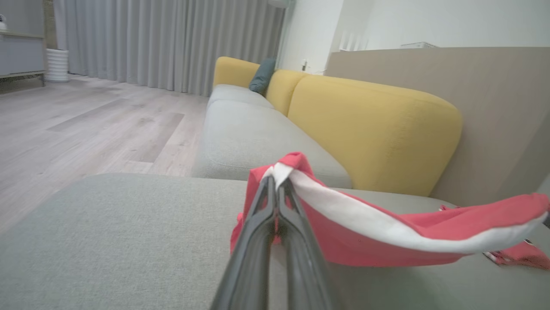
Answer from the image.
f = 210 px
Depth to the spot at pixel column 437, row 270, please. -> About 33.9 cm.
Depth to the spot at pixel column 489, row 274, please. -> About 36.1 cm.
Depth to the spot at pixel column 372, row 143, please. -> About 76.7 cm.
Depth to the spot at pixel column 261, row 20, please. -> About 331.1 cm.
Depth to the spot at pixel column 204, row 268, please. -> About 26.0 cm.
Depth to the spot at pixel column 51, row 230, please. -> About 27.1 cm.
